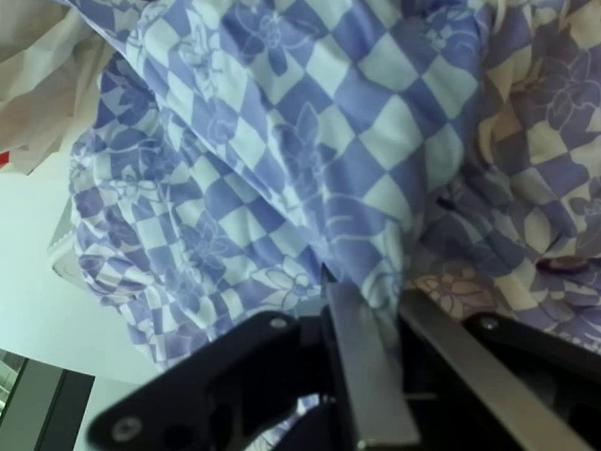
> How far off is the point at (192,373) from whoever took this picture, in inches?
3.7in.
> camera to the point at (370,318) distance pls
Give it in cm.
11.7cm.
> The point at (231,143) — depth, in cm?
15.7cm.
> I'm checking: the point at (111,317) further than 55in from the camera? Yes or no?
No.
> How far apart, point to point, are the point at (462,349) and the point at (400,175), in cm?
5.1cm.
